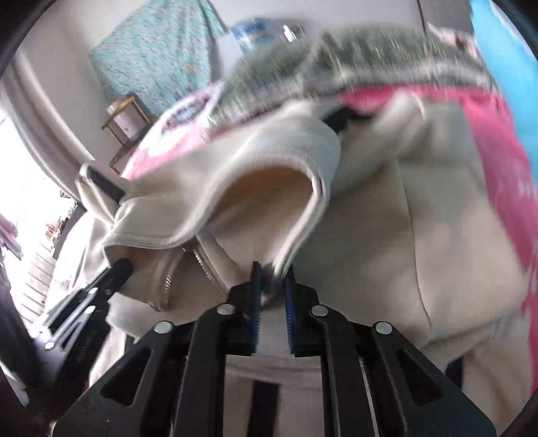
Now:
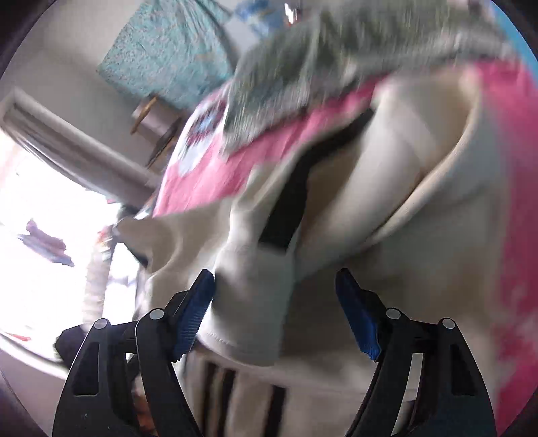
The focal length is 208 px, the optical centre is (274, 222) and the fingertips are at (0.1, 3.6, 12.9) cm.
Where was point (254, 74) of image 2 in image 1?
[252, 67]
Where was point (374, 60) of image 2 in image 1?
[363, 72]
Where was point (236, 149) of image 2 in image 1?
[222, 128]
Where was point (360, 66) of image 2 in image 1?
[351, 74]
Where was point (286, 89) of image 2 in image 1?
[280, 83]
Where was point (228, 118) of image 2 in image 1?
[219, 101]
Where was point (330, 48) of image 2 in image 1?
[329, 57]
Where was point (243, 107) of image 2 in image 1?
[237, 93]
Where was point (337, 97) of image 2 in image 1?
[327, 96]
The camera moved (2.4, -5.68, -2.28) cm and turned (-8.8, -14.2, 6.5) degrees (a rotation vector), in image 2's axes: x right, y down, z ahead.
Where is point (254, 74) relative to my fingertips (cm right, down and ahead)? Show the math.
In image 1: (252, 67)
Lens distortion: too large to triangulate
Estimated depth ≈ 23.0 cm
Right of the camera ≈ -2.7 cm
Down from the camera ≈ -20.2 cm
Offset = (right, down, depth) − fingertips = (-2.7, -20.2, 23.0) − (0.1, 3.6, 12.9) = (-2.8, -23.8, 10.1) cm
Between the fingers? no
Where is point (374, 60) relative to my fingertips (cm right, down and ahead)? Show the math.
In image 1: (363, 72)
Lens distortion: too large to triangulate
Estimated depth ≈ 16.1 cm
Right of the camera ≈ 11.3 cm
Down from the camera ≈ -18.4 cm
Offset = (right, down, depth) − fingertips = (11.3, -18.4, 16.1) − (0.1, 3.6, 12.9) = (11.2, -22.0, 3.2) cm
Between the fingers? no
